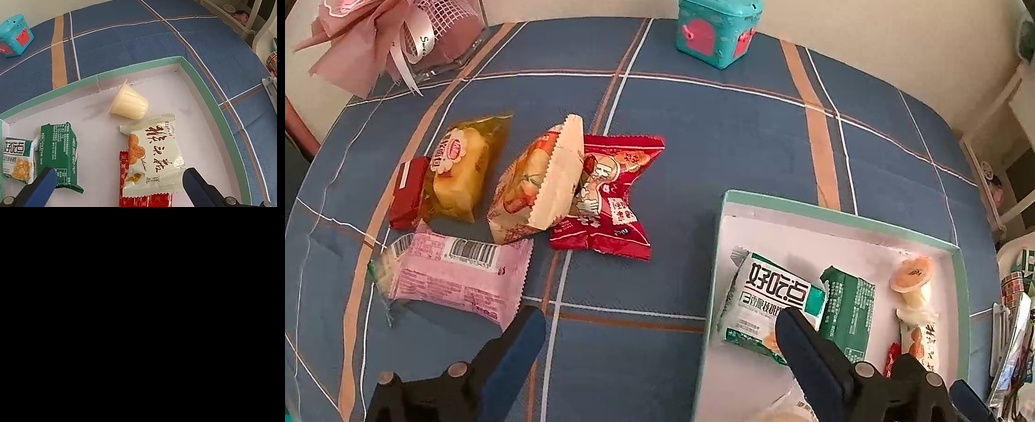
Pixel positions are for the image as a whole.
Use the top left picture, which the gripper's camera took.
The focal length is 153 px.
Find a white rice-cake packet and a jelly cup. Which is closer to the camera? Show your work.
White rice-cake packet: at (152, 157), depth ≈ 13.7 cm
Jelly cup: at (128, 105), depth ≈ 16.0 cm
Compare the depths: 13.7 < 16.0
Closer to the camera: white rice-cake packet
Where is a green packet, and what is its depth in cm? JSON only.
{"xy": [59, 147], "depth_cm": 15.1}
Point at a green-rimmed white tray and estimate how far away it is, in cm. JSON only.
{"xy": [202, 95], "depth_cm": 17.0}
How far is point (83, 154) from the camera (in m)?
0.172
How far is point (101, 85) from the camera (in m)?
0.195
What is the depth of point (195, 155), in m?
0.157
